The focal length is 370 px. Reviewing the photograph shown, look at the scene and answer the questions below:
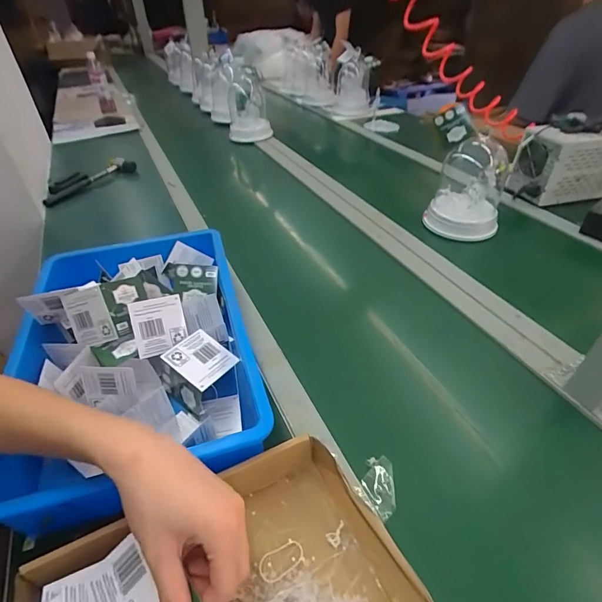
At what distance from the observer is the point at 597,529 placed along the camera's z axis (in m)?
0.476

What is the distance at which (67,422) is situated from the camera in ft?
0.981

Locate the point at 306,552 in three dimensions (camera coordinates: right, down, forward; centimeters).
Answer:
(0.5, 23.5, 34.9)

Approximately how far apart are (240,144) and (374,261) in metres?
0.722

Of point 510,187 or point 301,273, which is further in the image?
point 301,273

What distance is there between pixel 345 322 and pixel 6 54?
1.817m

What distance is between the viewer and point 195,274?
55.5 centimetres

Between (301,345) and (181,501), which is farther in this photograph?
(301,345)

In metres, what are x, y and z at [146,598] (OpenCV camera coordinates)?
(-0.115, 0.221, 0.278)

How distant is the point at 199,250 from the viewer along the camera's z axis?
65.6 centimetres

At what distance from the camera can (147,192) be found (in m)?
1.064

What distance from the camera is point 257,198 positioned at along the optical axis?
1562 mm

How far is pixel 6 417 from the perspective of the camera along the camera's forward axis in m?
0.306

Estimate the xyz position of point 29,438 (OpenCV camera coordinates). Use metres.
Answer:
(-0.226, 0.114, 0.310)

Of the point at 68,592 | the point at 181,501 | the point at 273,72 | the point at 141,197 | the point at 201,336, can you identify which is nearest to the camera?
the point at 181,501

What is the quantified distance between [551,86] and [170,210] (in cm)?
132.8

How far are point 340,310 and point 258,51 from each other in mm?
1319

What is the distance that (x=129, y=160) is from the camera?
3.671ft

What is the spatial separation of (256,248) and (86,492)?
5.701 ft

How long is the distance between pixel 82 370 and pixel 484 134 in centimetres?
76.5

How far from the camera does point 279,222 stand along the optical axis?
1687 millimetres

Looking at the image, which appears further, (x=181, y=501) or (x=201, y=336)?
(x=201, y=336)

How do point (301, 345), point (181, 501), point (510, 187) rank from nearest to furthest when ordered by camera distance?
point (181, 501) < point (510, 187) < point (301, 345)
